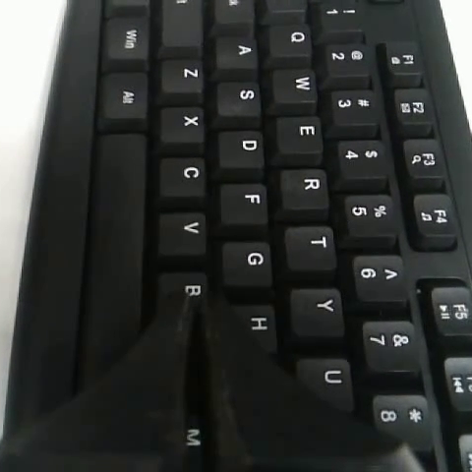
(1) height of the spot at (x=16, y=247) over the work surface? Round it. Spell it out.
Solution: Zero centimetres.
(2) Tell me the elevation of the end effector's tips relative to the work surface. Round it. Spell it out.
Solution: Three centimetres.
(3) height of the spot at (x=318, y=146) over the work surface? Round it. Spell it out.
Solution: Two centimetres.
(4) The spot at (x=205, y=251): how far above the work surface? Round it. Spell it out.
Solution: Two centimetres.
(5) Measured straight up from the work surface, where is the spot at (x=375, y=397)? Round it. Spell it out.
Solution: Two centimetres.
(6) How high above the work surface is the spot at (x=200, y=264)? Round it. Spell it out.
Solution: Two centimetres.
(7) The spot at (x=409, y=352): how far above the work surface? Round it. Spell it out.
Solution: Two centimetres.
